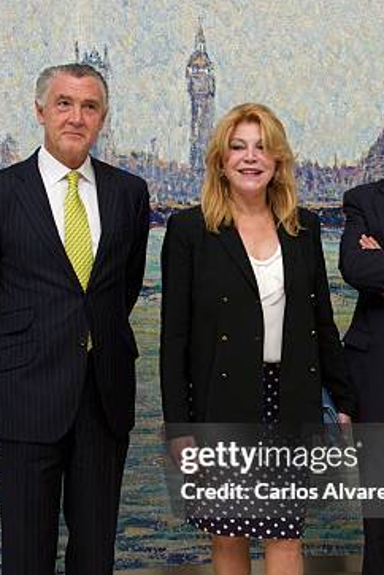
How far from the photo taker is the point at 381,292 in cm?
318

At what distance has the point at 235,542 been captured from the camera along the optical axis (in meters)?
3.08

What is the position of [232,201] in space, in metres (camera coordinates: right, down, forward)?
(0.11, -0.23, 3.05)

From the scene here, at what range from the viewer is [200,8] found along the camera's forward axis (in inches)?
150

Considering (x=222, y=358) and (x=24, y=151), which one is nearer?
(x=222, y=358)

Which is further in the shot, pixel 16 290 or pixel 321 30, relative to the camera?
pixel 321 30

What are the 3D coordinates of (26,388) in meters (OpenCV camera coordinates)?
(-0.44, 0.27, 2.98)

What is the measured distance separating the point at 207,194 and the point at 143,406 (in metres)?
1.07

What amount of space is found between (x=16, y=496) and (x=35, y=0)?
64.7 inches

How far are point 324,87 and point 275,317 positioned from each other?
124cm

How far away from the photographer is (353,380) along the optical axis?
3264mm

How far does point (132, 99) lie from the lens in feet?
12.5

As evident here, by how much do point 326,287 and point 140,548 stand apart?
1302 millimetres

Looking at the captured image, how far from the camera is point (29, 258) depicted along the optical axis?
2973 millimetres

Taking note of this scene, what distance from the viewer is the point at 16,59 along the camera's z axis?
3687 millimetres

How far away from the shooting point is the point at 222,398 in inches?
116

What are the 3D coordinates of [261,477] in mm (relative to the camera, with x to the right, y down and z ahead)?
(188, 520, 3024)

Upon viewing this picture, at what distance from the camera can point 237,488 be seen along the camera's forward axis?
3.05m

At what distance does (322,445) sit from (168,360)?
0.50 meters

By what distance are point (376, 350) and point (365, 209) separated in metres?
0.42

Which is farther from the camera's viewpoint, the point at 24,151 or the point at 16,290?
the point at 24,151
